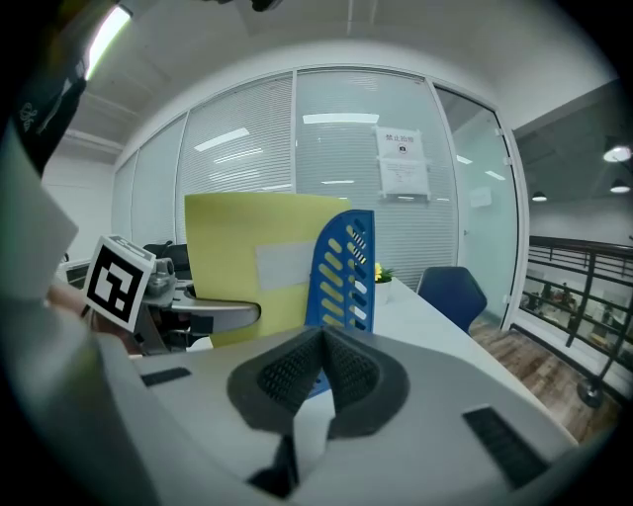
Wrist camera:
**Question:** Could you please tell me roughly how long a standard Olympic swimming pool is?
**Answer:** 50 metres

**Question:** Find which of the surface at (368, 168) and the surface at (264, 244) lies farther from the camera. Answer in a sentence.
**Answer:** It's the surface at (368, 168).

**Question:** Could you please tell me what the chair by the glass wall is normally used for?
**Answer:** Sitting on

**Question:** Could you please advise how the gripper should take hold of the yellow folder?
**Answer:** Gently pinch its upright edge

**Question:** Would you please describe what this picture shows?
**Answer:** A gripper's wide-angle camera looks across an office desk with a yellow folder in a blue holder, with a glass-walled room behind it.

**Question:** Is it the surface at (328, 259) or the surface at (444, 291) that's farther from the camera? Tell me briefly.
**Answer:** Farther: the surface at (444, 291)

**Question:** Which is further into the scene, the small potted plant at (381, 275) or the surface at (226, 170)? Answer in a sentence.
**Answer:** The surface at (226, 170) is the more distant one.

